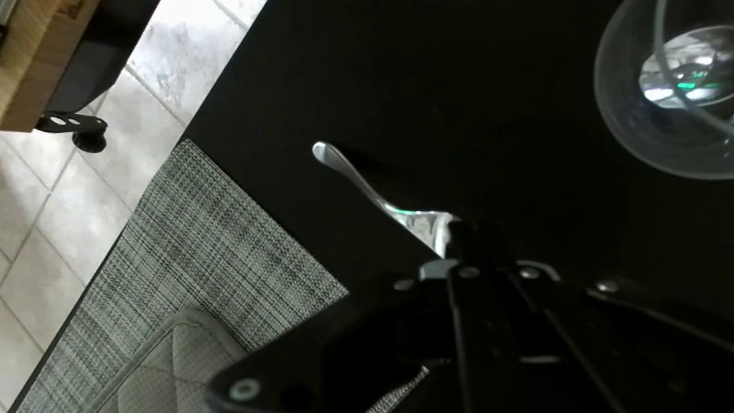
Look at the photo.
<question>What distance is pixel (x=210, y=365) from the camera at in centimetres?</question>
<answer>32.3 cm</answer>
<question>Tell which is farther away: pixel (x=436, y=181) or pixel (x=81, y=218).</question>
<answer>pixel (x=81, y=218)</answer>
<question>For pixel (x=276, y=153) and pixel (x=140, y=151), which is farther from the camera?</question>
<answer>pixel (x=140, y=151)</answer>
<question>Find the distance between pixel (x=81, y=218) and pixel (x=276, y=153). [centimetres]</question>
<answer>138.7 cm</answer>
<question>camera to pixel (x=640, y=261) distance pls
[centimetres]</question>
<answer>23.1 cm</answer>
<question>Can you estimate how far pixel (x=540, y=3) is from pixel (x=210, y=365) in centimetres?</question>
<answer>30.1 cm</answer>
